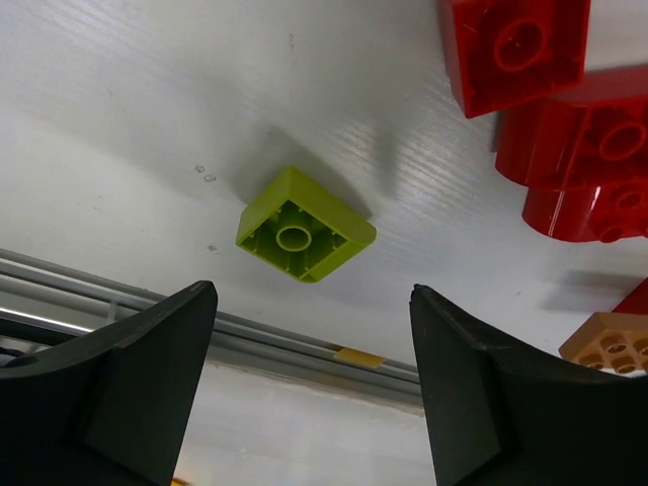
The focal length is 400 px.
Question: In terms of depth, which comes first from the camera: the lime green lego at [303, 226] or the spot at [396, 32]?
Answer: Should be the spot at [396, 32].

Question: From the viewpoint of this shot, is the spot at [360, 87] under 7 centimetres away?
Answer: No.

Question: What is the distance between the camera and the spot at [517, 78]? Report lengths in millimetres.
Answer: Its depth is about 110 millimetres.

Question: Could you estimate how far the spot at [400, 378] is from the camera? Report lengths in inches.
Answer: 11.2 inches or so.

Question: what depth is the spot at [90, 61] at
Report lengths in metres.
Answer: Around 0.124 metres.

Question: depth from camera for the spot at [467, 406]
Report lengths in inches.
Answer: Estimated at 3.4 inches.

